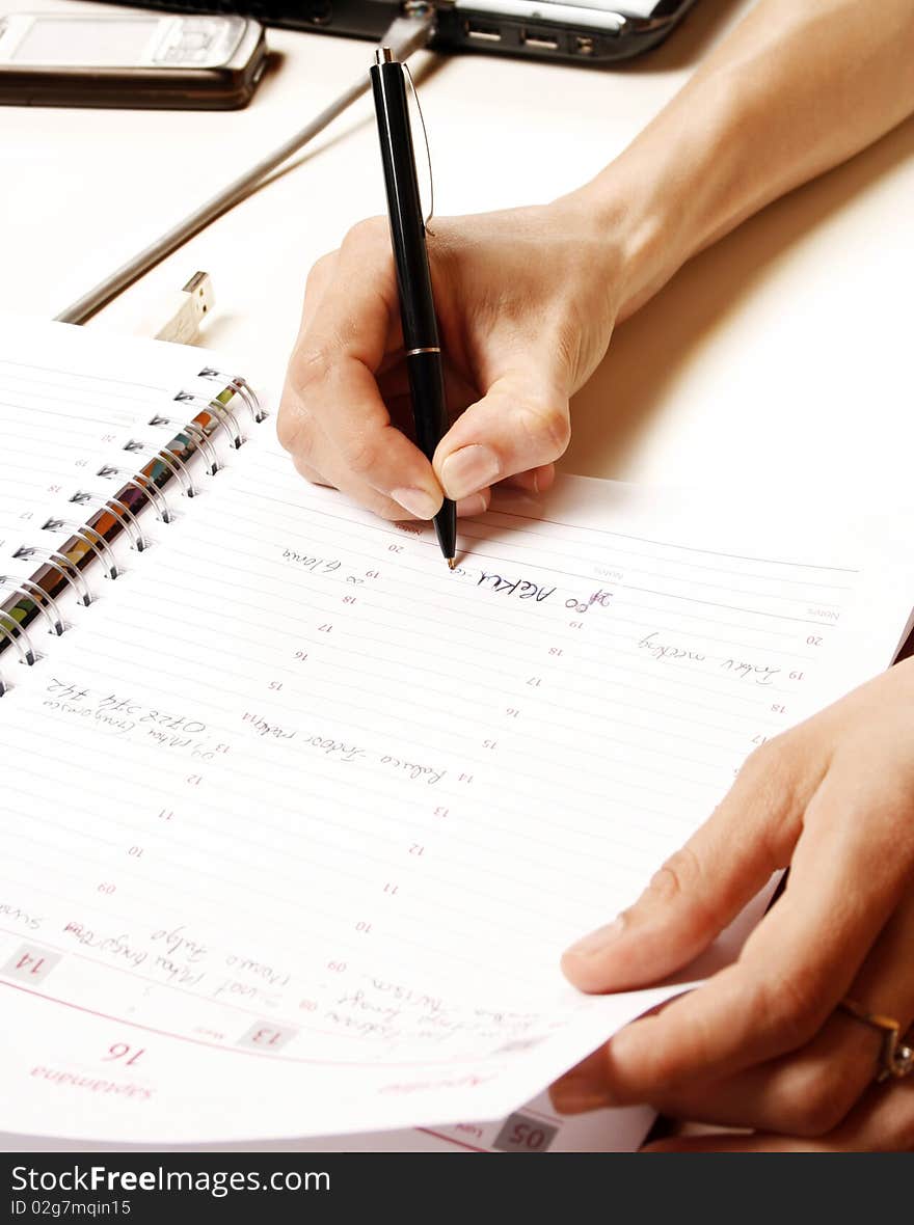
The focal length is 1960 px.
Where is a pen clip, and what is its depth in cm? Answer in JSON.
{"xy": [427, 151], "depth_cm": 50.8}
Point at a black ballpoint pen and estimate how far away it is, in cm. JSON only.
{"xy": [414, 274], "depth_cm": 48.0}
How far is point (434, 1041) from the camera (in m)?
0.37
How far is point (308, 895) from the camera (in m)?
0.40
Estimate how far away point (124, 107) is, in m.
0.66
